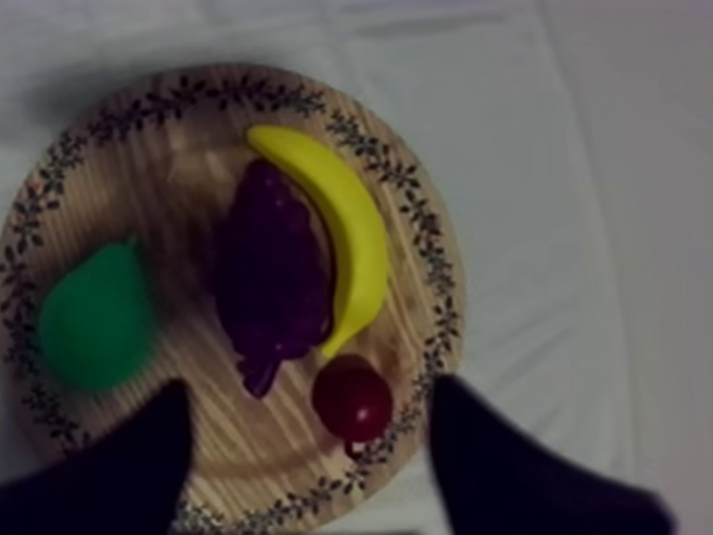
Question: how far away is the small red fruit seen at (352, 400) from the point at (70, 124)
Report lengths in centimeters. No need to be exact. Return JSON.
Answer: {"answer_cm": 23}

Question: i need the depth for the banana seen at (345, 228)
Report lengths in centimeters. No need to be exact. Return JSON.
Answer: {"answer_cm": 32}

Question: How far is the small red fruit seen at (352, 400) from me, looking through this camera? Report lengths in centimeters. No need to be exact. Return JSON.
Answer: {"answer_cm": 33}

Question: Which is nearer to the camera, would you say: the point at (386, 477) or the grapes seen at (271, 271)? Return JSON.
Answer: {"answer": "grapes seen at (271, 271)"}

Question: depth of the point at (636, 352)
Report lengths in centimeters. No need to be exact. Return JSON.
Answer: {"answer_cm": 48}

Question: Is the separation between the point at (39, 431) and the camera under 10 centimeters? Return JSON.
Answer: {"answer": false}

